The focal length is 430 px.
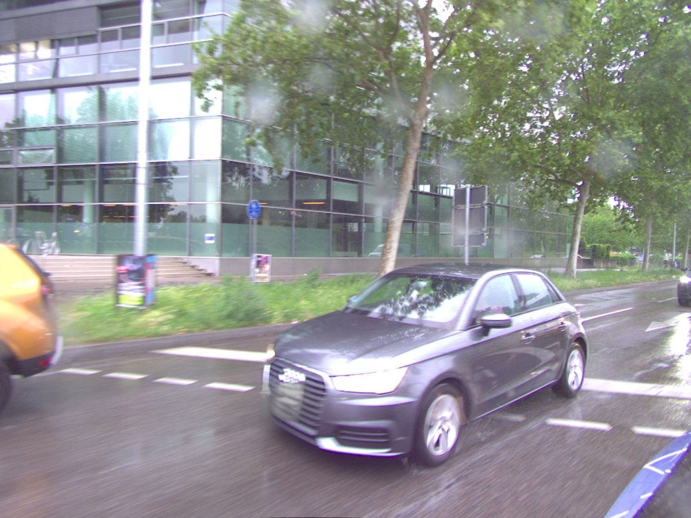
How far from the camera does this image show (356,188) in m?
33.7

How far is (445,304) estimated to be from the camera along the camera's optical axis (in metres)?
5.15

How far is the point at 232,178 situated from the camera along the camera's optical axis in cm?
2662

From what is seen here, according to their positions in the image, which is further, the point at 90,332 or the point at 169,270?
the point at 169,270

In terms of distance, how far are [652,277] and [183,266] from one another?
91.2ft

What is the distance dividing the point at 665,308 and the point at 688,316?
1511 millimetres

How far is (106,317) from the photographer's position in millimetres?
7060

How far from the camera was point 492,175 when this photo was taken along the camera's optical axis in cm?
2436

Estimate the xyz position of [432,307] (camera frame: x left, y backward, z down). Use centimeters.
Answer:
(-103, -524, 56)

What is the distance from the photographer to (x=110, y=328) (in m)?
6.42

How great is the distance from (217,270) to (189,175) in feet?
14.8

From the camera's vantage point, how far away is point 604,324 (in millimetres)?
9963

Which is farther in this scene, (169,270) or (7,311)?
(169,270)

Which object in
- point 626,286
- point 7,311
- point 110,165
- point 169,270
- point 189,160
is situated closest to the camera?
point 7,311

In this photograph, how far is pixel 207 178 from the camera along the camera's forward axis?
854 inches

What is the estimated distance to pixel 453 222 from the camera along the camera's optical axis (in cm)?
1757

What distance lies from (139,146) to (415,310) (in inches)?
218

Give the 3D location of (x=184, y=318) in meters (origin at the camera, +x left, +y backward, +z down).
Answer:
(2.94, -7.64, 1.05)

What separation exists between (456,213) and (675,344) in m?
10.5

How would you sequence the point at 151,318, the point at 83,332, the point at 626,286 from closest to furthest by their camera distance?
the point at 83,332
the point at 151,318
the point at 626,286

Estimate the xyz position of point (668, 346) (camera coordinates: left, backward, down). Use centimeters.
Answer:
(-541, -766, 142)

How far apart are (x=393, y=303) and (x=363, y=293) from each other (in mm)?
564

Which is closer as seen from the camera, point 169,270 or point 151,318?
point 151,318
